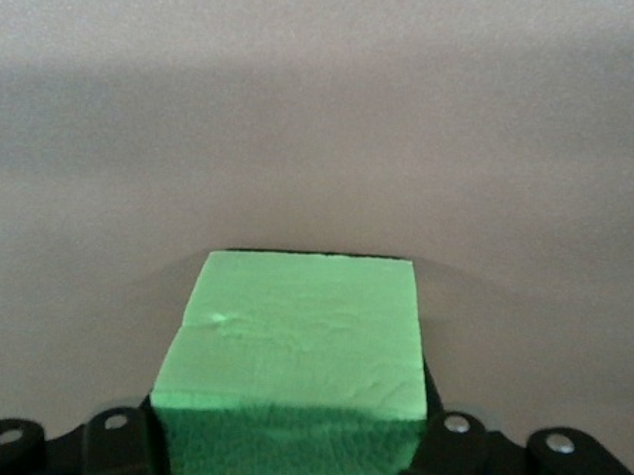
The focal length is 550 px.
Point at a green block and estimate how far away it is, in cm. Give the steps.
Pixel: (290, 406)
Opposite edges: (155, 383), (424, 383)
Size in pixels = 424 - 155 = 269 px
Physical size ≈ 5.9 cm
Depth = focal length * physical size / size in pixels = 550 * 5.9 / 269 = 12.1 cm
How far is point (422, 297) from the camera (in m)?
0.17
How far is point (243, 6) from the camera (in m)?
0.15
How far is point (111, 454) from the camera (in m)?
0.10
